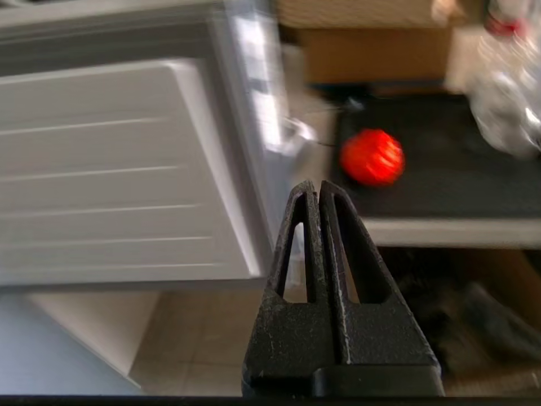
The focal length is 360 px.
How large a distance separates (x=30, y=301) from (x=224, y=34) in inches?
28.22

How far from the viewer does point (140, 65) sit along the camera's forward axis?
29.9cm

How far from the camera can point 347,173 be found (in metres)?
0.605

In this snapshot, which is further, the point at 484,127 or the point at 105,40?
the point at 484,127

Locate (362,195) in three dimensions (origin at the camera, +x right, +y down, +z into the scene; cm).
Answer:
(14.4, -1.2, 56.8)

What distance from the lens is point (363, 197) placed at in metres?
0.566

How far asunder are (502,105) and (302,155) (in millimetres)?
351

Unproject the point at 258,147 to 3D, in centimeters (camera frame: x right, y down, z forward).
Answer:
(-1.1, -5.5, 36.0)

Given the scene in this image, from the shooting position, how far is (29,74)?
315 millimetres

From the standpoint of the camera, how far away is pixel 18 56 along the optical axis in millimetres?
309

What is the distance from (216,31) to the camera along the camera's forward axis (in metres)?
0.284

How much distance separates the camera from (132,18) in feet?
0.926

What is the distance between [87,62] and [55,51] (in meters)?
0.025

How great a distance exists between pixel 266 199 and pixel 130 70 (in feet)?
0.600

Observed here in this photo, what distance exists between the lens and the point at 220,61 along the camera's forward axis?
0.987ft

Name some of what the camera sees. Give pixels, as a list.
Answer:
- dark mat [488, 180]

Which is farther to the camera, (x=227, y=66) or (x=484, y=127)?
(x=484, y=127)
